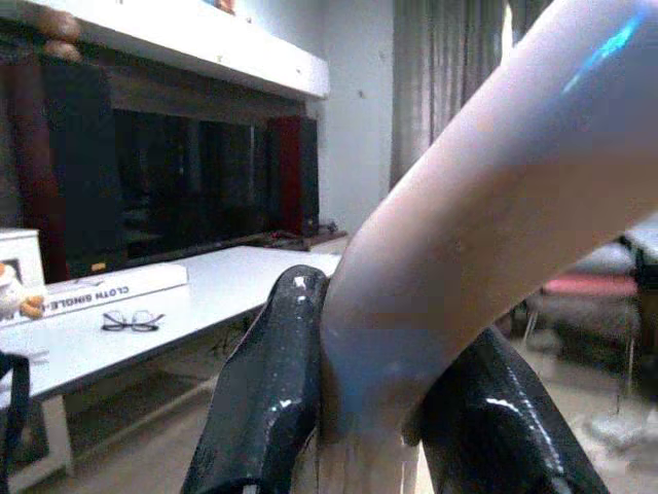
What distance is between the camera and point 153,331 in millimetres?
890

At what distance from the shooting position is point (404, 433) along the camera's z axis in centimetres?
7.2

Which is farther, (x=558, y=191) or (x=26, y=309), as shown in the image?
(x=26, y=309)

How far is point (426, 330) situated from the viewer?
0.06 metres

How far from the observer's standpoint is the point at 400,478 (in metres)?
0.08

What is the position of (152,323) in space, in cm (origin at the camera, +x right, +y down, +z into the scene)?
(-39.1, 18.1, 93.3)

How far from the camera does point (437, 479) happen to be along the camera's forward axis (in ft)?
0.24

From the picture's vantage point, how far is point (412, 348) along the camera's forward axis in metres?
0.06

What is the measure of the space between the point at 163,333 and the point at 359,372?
2.959 ft

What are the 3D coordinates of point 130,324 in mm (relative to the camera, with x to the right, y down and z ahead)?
(-439, 183, 927)

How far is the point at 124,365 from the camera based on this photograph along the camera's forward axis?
2.471 ft

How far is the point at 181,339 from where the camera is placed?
857 millimetres

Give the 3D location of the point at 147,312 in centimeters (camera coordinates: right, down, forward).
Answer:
(-43.5, 16.8, 100.7)

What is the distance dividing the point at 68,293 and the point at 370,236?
1.16 metres

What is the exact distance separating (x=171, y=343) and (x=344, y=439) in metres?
0.85

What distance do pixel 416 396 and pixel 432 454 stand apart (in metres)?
0.01

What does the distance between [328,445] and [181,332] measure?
88.1cm

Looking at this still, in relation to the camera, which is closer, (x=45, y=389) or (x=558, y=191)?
(x=558, y=191)

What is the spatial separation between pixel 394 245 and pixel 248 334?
32 mm

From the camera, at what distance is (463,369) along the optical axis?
0.06 meters
